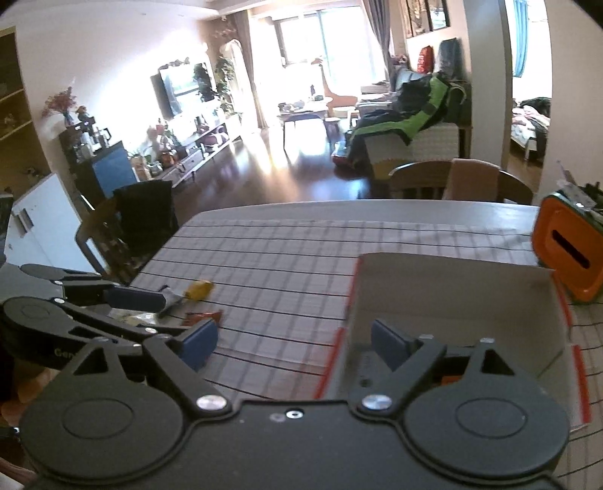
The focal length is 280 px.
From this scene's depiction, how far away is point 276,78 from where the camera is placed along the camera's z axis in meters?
3.997

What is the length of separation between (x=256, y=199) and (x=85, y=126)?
182.0 centimetres

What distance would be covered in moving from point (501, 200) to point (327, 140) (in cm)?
323.2

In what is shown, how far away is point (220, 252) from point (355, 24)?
4663 millimetres

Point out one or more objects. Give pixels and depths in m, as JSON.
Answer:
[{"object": "yellow packet", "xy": [198, 290], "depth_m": 0.489}, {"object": "dark chair", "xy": [128, 226], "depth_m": 1.129}]

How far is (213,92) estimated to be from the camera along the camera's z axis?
375.2 cm

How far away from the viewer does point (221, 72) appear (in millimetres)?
3671

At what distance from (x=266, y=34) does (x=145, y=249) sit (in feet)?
14.751

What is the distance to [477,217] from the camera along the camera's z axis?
1.738ft

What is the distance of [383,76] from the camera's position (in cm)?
372.8

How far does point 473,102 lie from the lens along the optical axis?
1.493 m

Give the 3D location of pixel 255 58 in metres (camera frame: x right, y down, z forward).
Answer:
(-0.676, -3.295, 3.795)

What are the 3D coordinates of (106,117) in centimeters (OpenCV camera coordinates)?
(-187.6, -138.4, 205.6)

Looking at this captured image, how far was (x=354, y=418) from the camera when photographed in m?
0.053

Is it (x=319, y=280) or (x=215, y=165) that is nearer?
(x=319, y=280)

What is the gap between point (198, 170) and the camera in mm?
3569

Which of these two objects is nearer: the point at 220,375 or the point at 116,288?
the point at 116,288

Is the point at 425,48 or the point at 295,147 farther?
the point at 295,147
